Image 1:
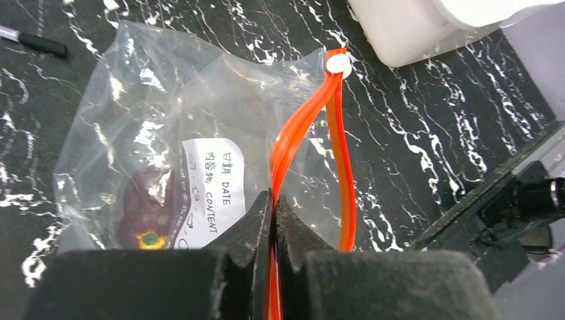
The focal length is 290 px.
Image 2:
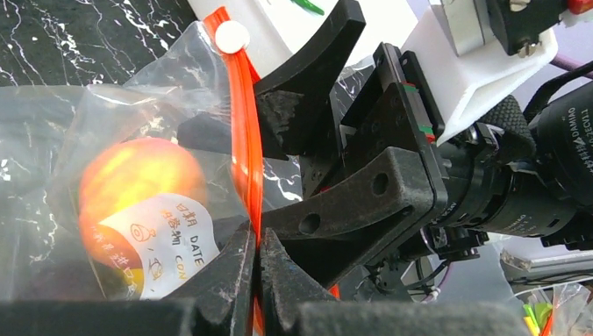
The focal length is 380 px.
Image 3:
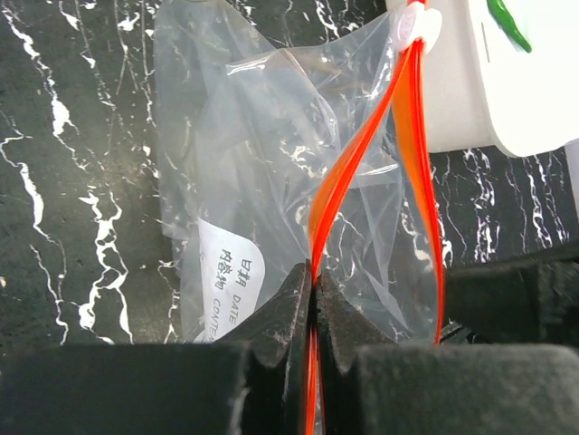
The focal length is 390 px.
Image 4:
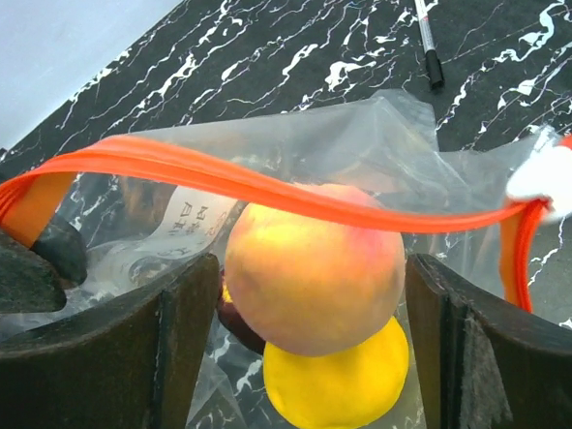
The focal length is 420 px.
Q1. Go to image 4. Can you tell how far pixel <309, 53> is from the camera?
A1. The depth is 18.3 inches.

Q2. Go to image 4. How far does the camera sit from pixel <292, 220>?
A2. Somewhere near 5.1 inches.

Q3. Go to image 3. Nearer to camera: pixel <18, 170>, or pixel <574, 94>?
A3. Pixel <18, 170>.

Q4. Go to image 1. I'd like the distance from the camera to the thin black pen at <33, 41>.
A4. 11.5 inches or so.

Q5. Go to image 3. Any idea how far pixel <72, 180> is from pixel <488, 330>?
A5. About 12.5 inches.

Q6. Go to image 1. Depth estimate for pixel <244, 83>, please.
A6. It's 14.2 inches away.

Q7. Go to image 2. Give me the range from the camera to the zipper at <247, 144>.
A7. Its depth is about 5.6 inches.

